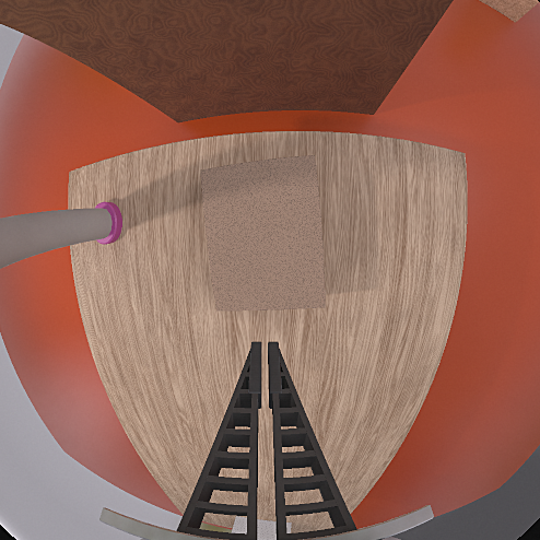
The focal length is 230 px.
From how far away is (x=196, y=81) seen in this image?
572mm

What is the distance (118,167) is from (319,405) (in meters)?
0.656

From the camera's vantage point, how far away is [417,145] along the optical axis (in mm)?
305

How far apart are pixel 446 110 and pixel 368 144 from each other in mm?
989

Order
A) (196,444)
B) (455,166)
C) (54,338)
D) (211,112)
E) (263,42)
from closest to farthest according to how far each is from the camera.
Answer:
1. (455,166)
2. (263,42)
3. (196,444)
4. (211,112)
5. (54,338)

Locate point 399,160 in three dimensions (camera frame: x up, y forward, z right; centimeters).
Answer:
(18.0, 31.6, 21.6)

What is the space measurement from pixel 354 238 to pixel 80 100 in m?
1.926

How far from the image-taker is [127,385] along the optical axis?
51.2 centimetres

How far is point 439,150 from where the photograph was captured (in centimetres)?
29.8

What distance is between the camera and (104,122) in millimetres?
945

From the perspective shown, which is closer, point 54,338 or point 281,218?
point 281,218

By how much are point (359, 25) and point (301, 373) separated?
0.788m

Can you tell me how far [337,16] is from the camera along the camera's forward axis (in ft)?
0.918

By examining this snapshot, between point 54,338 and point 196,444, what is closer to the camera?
point 196,444

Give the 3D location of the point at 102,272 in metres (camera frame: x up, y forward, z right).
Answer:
(-0.010, 0.440, -0.384)

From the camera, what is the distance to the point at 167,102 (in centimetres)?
68.6

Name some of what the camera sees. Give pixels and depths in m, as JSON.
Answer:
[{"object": "box", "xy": [265, 234], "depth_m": 0.318}]

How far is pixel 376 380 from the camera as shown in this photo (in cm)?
40.8
